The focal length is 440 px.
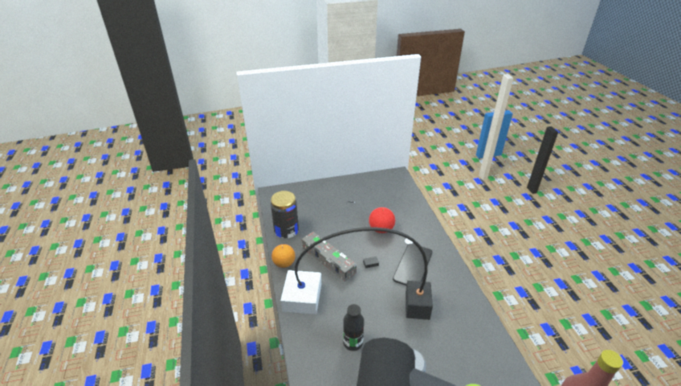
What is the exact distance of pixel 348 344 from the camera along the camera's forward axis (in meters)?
1.005

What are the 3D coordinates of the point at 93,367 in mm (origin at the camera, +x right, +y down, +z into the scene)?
(-1082, 766, 1941)

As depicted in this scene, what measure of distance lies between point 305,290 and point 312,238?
0.637 ft

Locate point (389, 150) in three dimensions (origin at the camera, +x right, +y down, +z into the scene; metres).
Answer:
(0.171, -0.146, 1.533)

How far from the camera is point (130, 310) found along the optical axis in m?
2.176

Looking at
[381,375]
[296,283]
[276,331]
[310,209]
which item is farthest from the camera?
[276,331]

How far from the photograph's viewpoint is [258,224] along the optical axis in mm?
2661

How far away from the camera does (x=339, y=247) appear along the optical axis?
1277 mm

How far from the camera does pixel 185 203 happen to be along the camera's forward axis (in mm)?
2813

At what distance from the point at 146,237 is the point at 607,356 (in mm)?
2441

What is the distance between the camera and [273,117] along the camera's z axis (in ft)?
4.428

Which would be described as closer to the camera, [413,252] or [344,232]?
[344,232]

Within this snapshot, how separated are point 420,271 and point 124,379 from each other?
1.466 m

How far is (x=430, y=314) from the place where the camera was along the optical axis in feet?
3.500

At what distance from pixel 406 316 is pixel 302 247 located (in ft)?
1.186

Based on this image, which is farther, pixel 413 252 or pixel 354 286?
pixel 413 252

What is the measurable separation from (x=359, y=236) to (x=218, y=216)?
1622 millimetres

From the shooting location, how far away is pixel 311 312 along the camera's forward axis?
1091mm

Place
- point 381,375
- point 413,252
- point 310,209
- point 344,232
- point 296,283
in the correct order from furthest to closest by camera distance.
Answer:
point 310,209 → point 413,252 → point 296,283 → point 344,232 → point 381,375

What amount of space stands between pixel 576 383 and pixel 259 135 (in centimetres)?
103.3

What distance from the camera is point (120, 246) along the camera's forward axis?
8.264 ft

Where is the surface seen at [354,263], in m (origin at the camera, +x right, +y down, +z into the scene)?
(0.037, 0.187, 1.179)

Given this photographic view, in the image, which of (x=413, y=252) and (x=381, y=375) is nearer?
(x=381, y=375)
